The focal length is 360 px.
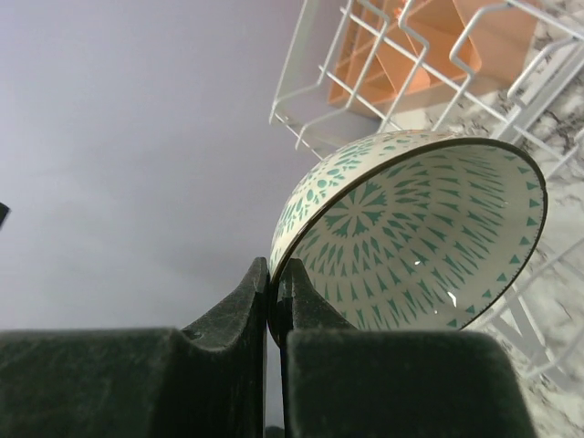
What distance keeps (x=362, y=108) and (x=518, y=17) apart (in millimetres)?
277

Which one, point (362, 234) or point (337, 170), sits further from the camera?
point (362, 234)

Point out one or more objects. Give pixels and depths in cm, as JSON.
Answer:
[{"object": "green leaf-patterned bowl", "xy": [411, 233], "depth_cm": 18.6}]

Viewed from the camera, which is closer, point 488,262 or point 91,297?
point 488,262

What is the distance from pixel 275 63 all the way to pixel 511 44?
369 mm

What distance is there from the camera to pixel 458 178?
0.158 meters

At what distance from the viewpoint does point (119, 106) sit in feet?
1.831

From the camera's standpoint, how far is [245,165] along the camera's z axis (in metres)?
0.614

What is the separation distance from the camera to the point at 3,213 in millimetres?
325

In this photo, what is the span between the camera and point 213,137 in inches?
23.41

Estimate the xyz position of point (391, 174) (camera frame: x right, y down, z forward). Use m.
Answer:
(0.044, -0.021, 0.162)

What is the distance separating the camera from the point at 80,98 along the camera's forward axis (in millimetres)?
545

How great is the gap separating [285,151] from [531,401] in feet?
1.582

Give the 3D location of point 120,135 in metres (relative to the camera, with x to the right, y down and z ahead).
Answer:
(-0.274, -0.135, 0.566)

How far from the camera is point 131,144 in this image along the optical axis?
0.572 m

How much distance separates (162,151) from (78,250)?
0.214 meters

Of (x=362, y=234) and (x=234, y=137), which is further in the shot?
(x=234, y=137)

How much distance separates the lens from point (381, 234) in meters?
0.186
